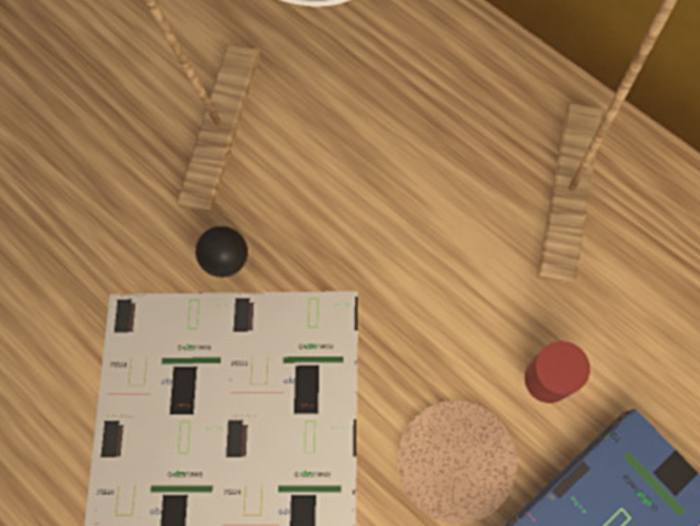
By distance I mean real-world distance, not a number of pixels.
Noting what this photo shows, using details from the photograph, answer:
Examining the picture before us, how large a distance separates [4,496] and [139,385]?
131 millimetres

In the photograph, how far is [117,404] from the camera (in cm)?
59.8

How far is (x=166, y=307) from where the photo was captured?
0.62 meters

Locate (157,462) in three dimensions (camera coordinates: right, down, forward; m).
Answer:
(-0.151, 0.158, 0.581)

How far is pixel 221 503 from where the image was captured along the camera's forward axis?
0.57m

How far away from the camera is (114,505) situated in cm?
57.5

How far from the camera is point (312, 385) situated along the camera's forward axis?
23.13 inches

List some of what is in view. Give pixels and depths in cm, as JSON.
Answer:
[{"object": "cylinder", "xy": [556, 372], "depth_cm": 51.2}, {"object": "ball", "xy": [221, 251], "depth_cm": 58.4}]

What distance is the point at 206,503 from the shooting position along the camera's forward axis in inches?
22.39

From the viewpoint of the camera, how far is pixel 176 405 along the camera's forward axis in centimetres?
59.3

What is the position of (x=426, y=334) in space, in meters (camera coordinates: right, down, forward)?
(0.063, 0.058, 0.591)

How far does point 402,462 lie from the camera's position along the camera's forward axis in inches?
22.05
